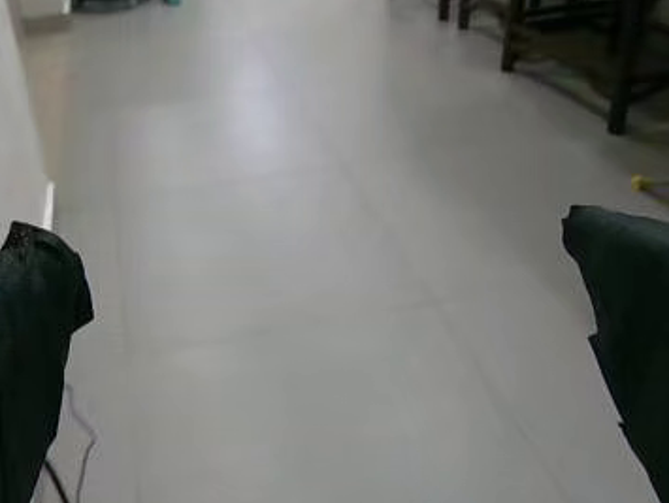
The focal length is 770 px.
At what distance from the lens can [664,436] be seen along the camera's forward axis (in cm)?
9.0

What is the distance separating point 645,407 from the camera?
0.092 m

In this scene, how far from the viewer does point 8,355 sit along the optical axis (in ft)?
0.259

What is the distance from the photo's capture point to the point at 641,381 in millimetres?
92

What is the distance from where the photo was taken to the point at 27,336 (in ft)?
0.277

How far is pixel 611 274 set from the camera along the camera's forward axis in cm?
9.7
